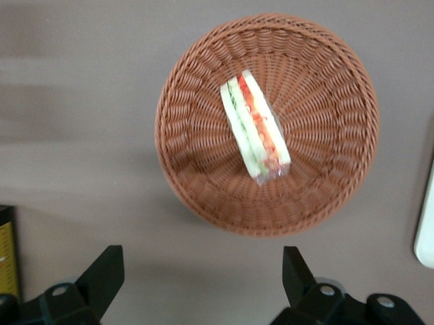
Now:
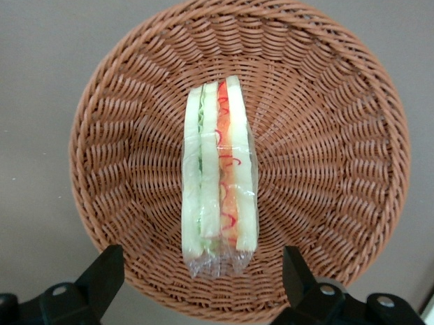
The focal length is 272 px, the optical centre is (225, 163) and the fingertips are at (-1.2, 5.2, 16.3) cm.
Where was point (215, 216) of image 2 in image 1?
[262, 150]
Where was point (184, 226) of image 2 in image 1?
[245, 159]
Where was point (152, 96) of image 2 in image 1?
[195, 99]
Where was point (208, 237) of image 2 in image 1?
[262, 161]
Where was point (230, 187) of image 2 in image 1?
[266, 133]
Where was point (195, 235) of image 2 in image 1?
[254, 163]
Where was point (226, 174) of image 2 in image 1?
[260, 127]
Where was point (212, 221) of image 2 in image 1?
[261, 152]
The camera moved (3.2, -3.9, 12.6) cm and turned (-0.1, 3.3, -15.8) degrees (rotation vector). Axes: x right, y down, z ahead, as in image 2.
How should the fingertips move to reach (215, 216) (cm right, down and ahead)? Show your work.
In image 1: (262, 150)
Lens distortion: small
Without the rotation = (262, 150) rotated by (0.1, -3.3, 15.8) degrees = (249, 158)
Disparity in y = 158 - 216 = -58 px
Pixels from centre = 158 - 163 = -5 px
Depth = (focal length · move down - pixels from centre · move ahead) / disparity = (272 · (-3.9) - (-5) · 12.6) / (-58) = (-1060.8 - (-63)) / (-58) = -997.8 / (-58) = 17.2 cm
Right of the camera = (x - centre x) · depth / focal length = (215 - 225) · 17.2 / 272 = -0.6 cm
Down from the camera = (y - centre y) · depth / focal length = (216 - 163) · 17.2 / 272 = 3.4 cm
From the fingertips = (right, down, depth) - fingertips = (-0.6, 3.4, 17.2) - (-1.2, 5.2, 16.3) = (0.6, -1.8, 0.9) cm
Would the fingertips close on that exact spot? maybe
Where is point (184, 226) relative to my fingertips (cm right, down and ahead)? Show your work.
In image 1: (245, 159)
Lens distortion: small
Without the rotation = (245, 159) rotated by (0.1, -3.3, 15.8) degrees = (230, 162)
Disparity in y = 162 - 226 = -64 px
Pixels from centre = 162 - 163 = -1 px
Depth = (focal length · move down - pixels from centre · move ahead) / disparity = (272 · (-3.9) - (-1) · 12.6) / (-64) = (-1060.8 - (-12.6)) / (-64) = -1048.2 / (-64) = 16.4 cm
Right of the camera = (x - centre x) · depth / focal length = (184 - 225) · 16.4 / 272 = -2.5 cm
Down from the camera = (y - centre y) · depth / focal length = (226 - 163) · 16.4 / 272 = 3.8 cm
From the fingertips = (right, down, depth) - fingertips = (-2.5, 3.8, 16.4) - (-1.2, 5.2, 16.3) = (-1.3, -1.4, 0.1) cm
Would the fingertips close on that exact spot? maybe
